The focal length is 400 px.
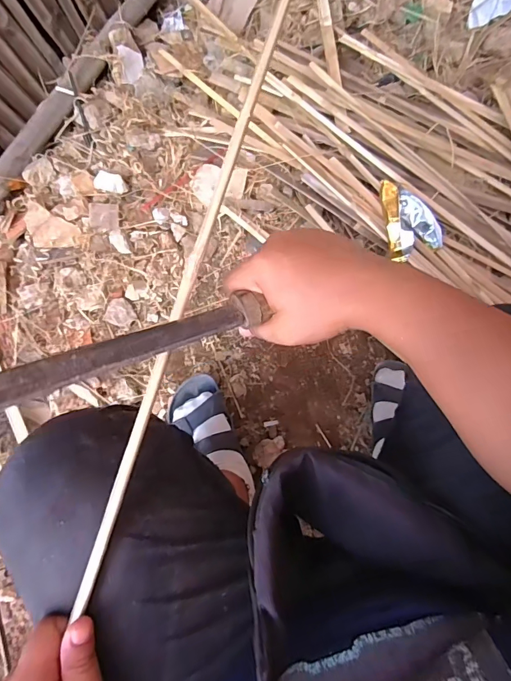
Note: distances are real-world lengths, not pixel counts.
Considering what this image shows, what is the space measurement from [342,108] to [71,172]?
1.804 feet

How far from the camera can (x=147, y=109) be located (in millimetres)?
843

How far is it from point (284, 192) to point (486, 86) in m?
0.469

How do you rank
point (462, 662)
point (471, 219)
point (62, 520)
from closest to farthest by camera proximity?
point (462, 662)
point (62, 520)
point (471, 219)

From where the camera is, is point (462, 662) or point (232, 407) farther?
point (232, 407)

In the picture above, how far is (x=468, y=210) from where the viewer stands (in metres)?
0.712

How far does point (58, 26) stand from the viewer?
2.462ft

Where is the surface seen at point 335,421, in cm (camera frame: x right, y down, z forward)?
(15.3, 14.9, 75.5)

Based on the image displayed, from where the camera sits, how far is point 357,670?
0.870ft

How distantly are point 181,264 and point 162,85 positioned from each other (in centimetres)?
42.2

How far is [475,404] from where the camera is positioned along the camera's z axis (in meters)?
0.268

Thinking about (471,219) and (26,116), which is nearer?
(471,219)

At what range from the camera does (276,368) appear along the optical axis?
78.4cm

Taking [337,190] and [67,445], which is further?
[337,190]

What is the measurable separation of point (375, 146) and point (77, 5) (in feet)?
2.123

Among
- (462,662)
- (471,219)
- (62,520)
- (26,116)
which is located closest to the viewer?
(462,662)

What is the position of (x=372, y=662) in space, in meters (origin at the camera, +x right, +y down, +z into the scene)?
(0.076, 0.205, 0.266)

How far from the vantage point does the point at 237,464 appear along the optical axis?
687 millimetres

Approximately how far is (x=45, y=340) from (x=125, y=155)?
1.295ft

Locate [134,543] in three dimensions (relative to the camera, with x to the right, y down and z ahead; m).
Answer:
(-0.095, 0.160, 0.335)

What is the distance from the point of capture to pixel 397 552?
329 mm

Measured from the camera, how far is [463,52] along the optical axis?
0.791m

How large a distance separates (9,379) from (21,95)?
0.762 m
